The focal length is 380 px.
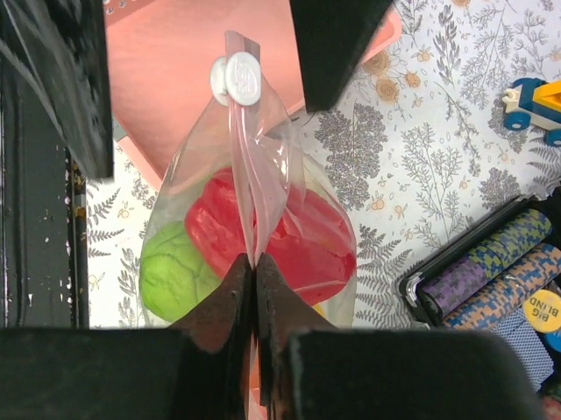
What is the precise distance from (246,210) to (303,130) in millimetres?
328

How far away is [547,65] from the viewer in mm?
536

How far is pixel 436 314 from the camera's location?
0.416 meters

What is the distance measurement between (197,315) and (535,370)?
1.655ft

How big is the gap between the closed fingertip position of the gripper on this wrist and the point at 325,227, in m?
0.052

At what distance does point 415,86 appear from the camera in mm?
483

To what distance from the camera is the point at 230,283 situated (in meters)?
0.109

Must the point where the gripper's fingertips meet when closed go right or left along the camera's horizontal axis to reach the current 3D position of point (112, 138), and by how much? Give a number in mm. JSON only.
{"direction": "left", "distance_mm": 32}

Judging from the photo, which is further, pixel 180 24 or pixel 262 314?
pixel 180 24

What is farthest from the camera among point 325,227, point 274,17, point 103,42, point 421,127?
point 421,127

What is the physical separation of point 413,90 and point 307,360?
50.4 cm

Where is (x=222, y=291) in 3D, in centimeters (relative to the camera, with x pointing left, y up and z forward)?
(1.6, -2.2, 10.1)

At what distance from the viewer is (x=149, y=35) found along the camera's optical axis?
405 mm

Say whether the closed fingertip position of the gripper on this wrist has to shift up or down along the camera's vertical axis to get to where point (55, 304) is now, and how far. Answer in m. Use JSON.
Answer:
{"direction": "down", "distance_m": 0.073}

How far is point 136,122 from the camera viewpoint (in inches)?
15.45

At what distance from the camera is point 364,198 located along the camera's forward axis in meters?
0.450

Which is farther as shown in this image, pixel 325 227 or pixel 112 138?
pixel 325 227

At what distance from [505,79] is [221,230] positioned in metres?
0.505

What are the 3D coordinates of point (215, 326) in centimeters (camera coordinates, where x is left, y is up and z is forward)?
(1.4, -2.4, 7.7)

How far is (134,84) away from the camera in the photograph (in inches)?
15.60

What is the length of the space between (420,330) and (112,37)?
455 mm

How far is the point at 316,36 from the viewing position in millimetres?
146

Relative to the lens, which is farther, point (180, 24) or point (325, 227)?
point (180, 24)

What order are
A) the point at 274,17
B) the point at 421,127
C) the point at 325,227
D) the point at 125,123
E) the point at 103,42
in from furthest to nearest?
the point at 421,127, the point at 274,17, the point at 125,123, the point at 325,227, the point at 103,42

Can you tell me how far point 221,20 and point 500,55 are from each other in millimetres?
369

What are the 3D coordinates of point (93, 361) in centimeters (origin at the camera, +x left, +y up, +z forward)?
(1.6, -1.3, 3.1)

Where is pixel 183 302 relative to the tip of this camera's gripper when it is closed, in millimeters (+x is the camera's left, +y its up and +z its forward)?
(45, -32, 62)
